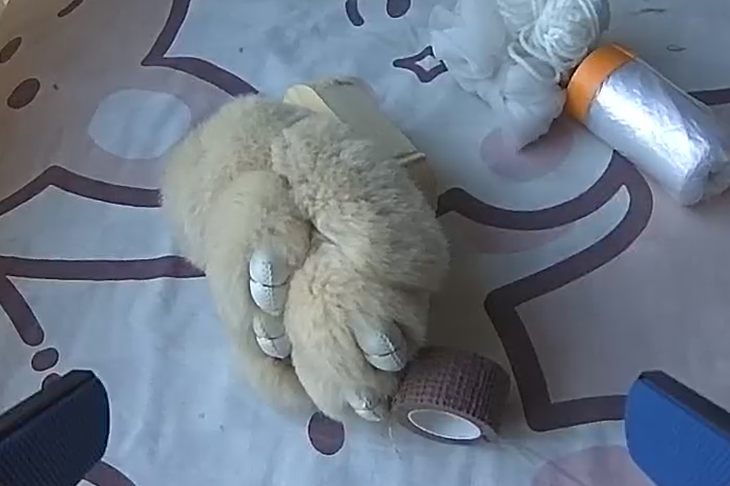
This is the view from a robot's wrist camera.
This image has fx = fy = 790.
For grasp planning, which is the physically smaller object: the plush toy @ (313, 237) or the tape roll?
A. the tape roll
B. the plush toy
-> A
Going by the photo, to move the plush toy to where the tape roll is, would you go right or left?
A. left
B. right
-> B
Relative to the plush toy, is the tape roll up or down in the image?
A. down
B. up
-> A
